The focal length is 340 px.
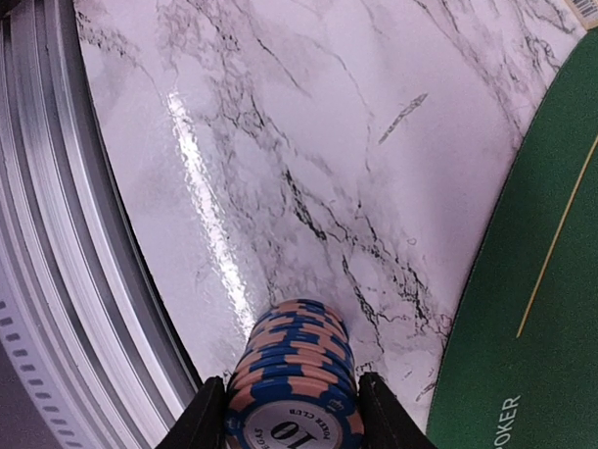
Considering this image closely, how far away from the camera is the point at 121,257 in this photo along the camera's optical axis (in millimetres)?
138

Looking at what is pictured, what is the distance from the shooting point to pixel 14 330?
149 mm

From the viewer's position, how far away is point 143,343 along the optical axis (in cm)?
14.4

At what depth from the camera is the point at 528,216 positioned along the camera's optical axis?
124mm

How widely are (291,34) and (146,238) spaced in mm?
103

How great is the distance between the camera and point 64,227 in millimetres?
137

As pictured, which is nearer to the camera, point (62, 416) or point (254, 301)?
point (254, 301)

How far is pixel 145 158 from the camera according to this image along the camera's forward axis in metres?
0.129

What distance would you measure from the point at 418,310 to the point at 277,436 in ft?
0.263

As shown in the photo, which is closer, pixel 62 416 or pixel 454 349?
pixel 454 349

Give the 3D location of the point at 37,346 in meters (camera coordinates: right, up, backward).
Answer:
(-0.154, -0.073, -0.149)

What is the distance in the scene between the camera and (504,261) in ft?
0.419

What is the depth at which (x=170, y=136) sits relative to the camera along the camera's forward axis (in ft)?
0.417

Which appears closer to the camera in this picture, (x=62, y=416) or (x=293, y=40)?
(x=293, y=40)

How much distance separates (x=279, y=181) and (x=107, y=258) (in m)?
0.088

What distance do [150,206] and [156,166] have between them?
0.056 ft

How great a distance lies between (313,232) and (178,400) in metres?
0.110

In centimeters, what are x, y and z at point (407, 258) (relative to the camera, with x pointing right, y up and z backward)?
(4.4, -1.4, -13.1)

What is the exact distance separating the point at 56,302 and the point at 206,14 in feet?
0.525

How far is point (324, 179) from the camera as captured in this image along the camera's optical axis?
12.7cm

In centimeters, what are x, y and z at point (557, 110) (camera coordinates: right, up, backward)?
(11.8, 5.1, -11.6)
